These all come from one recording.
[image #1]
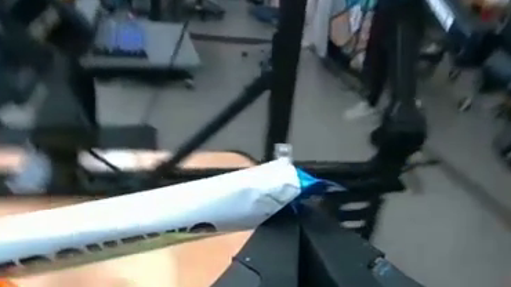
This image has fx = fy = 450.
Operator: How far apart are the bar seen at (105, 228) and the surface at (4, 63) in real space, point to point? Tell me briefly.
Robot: Straight line: 31.1 centimetres.
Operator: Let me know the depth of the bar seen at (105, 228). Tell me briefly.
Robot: Close to 10.1 centimetres.
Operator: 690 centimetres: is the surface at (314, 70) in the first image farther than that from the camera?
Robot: No
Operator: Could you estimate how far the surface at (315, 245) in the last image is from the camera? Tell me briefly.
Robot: Its depth is about 8.3 centimetres.
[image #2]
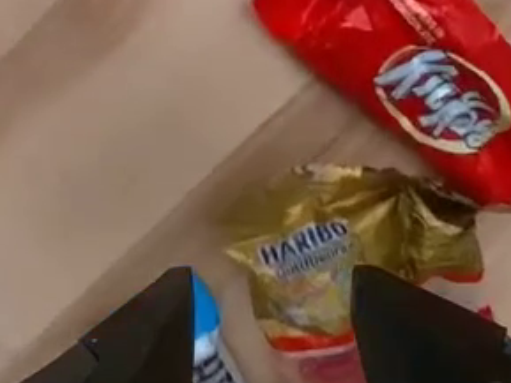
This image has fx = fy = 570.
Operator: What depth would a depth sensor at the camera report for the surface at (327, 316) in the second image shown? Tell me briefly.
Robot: 14.3 centimetres from the camera.
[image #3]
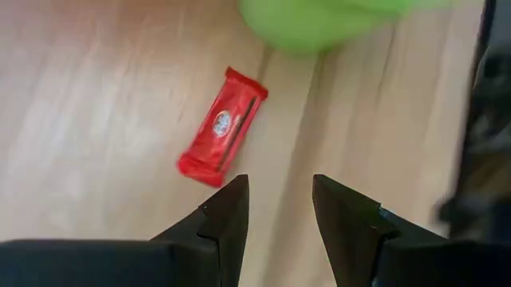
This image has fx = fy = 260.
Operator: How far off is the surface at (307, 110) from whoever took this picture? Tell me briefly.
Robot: Looks like 23.1 centimetres.
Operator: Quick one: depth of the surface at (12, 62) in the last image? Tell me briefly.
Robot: I'd estimate 16.8 centimetres.
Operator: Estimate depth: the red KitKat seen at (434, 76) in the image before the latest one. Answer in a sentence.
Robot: The camera is 12.9 centimetres from the red KitKat seen at (434, 76) in the image before the latest one.
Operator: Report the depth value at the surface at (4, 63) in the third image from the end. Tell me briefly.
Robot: Estimated at 35.2 centimetres.
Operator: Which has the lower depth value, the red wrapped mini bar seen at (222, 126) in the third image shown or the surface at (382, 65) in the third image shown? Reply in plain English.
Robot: Going with the red wrapped mini bar seen at (222, 126) in the third image shown.
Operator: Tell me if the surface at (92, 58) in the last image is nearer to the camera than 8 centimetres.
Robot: No
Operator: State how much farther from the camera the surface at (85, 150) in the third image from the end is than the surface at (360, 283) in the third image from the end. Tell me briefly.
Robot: It's 65.1 centimetres deeper.
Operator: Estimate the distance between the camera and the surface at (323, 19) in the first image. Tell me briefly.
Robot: 453.5 centimetres or so.
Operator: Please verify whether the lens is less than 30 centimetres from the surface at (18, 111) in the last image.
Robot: Yes
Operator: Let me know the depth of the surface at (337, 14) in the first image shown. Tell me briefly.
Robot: 427.5 centimetres.
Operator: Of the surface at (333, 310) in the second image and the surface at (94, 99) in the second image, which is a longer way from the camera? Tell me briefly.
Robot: The surface at (333, 310) in the second image is farther.
